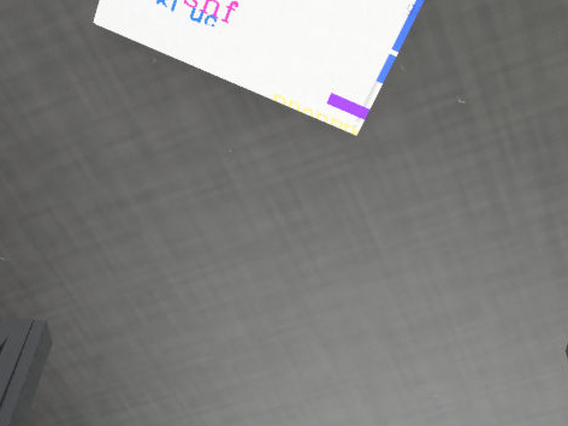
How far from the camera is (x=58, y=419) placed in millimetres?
480

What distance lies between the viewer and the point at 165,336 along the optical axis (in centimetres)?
44.2

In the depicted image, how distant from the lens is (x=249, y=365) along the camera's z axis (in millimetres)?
446

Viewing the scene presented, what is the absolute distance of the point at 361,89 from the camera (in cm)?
35.1

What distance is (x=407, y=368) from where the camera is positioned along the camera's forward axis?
0.44 m

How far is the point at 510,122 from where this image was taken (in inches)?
14.28

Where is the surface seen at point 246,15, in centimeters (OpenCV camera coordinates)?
(-1.5, -8.0, 34.1)

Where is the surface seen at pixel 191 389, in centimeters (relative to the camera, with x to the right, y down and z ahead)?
(-5.1, 9.7, 45.9)

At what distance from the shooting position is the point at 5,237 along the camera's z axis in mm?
420

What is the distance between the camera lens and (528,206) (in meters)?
0.38

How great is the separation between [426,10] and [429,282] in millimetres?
136

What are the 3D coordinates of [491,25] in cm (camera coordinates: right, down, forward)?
(8.6, -7.8, 34.3)

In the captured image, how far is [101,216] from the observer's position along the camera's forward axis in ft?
1.34
